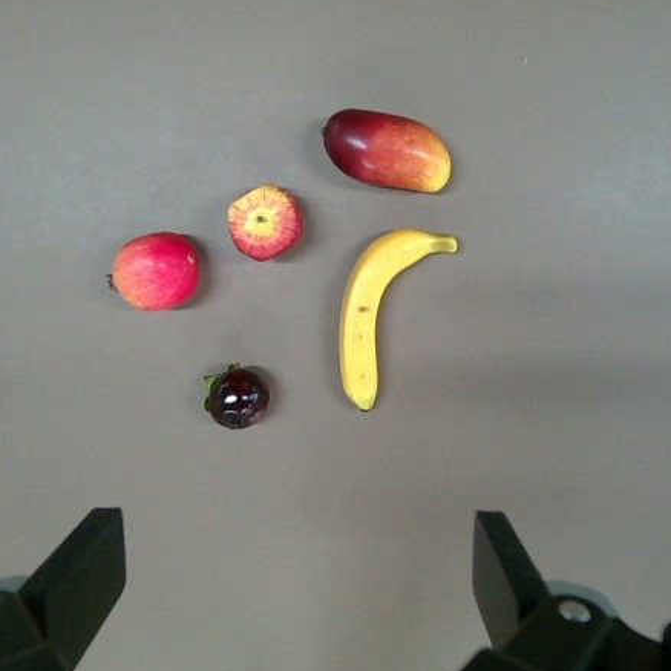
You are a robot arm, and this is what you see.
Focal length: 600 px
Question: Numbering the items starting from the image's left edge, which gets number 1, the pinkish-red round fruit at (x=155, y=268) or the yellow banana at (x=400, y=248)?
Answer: the pinkish-red round fruit

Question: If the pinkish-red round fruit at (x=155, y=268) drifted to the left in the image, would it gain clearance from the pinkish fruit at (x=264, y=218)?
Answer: yes

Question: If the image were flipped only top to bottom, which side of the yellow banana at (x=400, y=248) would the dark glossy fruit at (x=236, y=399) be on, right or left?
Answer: left

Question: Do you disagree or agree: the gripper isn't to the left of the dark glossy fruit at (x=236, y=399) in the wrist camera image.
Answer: agree

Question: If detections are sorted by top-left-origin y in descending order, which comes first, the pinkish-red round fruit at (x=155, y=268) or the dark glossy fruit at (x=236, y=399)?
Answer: the dark glossy fruit

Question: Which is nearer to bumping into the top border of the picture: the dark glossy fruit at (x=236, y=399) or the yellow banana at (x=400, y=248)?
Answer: the yellow banana

